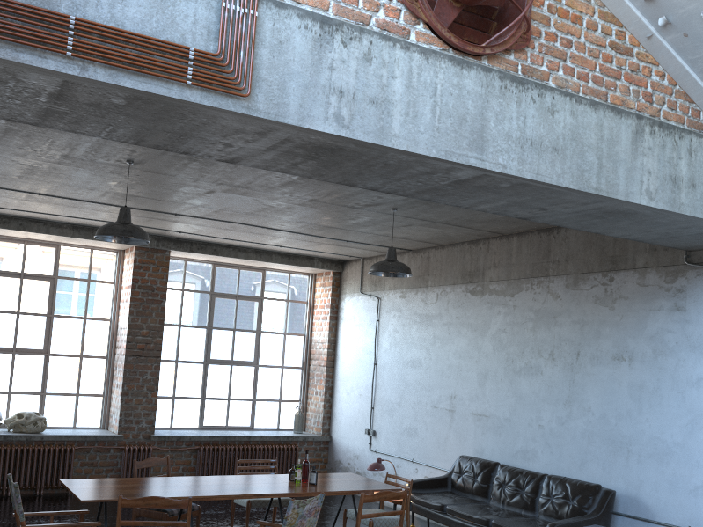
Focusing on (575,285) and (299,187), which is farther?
(575,285)

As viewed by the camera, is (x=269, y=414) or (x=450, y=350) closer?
(x=450, y=350)

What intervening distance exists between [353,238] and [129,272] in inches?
144

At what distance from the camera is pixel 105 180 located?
8.42 m

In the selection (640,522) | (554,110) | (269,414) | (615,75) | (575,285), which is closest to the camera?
(554,110)

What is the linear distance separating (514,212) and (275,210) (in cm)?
392

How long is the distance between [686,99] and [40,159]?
5.85m

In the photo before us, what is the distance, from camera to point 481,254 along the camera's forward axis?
34.2ft

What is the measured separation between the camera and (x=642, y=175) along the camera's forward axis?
18.6 feet

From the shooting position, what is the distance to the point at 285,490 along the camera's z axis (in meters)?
7.38

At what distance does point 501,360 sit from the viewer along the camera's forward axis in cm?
980

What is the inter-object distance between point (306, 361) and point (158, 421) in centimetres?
282

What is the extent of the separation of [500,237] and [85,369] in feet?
22.4

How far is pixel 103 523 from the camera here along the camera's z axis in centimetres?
951

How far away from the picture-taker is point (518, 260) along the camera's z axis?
31.9ft

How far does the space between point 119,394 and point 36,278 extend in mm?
2197

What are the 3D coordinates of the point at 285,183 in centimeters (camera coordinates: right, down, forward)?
(-66, -81, 794)

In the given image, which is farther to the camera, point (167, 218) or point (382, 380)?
point (382, 380)

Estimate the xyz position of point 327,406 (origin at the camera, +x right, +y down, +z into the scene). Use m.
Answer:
(-0.41, 2.50, 13.56)

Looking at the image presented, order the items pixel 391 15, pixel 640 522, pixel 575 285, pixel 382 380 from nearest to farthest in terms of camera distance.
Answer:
pixel 391 15
pixel 640 522
pixel 575 285
pixel 382 380

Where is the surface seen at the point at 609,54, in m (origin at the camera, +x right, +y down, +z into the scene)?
(1.90, -1.54, 5.73)

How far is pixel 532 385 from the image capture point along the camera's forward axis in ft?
30.3

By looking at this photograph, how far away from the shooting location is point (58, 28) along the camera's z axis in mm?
3716
